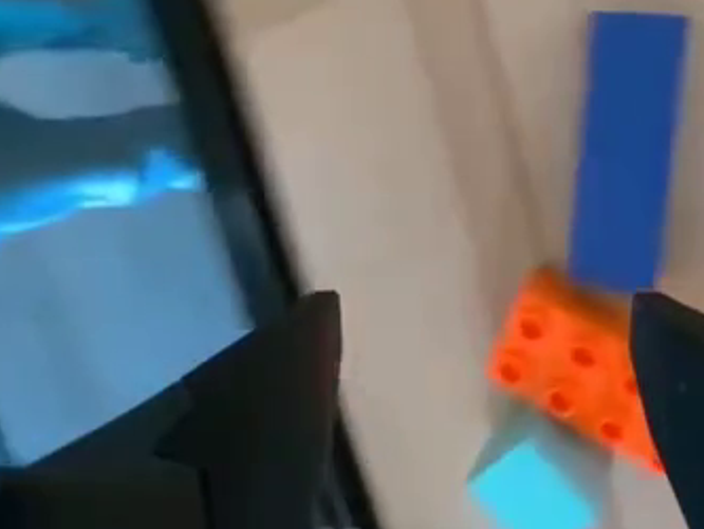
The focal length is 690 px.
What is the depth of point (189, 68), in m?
0.224
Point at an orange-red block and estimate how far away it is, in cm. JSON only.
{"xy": [582, 358], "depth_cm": 18.2}
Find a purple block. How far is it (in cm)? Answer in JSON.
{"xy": [628, 147], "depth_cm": 17.6}
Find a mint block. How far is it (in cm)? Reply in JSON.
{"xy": [523, 496], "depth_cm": 18.9}
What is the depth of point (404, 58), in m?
0.206
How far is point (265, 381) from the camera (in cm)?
7.0
